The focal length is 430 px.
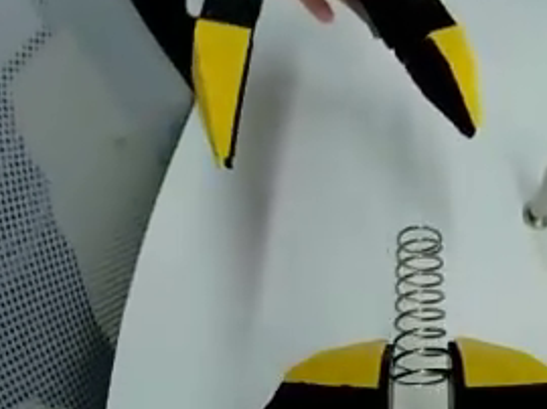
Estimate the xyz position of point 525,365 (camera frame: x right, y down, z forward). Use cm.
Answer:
(5.2, 3.8, 7.8)

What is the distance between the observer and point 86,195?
23.3 cm

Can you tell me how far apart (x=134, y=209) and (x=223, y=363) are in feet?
0.386

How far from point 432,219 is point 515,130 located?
0.095 meters

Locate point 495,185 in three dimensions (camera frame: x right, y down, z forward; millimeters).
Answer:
(122, -9, 215)

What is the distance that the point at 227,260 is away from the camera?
215 mm

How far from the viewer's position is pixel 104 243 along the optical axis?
0.237 m

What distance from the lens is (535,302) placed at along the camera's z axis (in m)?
0.168

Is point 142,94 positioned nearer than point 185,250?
No

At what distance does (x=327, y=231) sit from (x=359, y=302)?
42 millimetres

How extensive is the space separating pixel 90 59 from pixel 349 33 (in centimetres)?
21.1

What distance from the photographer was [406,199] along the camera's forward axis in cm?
22.0

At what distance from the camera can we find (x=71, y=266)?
0.716 feet

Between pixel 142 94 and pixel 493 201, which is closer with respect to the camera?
pixel 493 201

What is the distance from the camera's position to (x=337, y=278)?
198 mm

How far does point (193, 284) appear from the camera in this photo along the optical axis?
209 mm

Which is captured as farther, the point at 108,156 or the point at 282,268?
the point at 108,156

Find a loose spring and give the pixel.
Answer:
(422, 280)
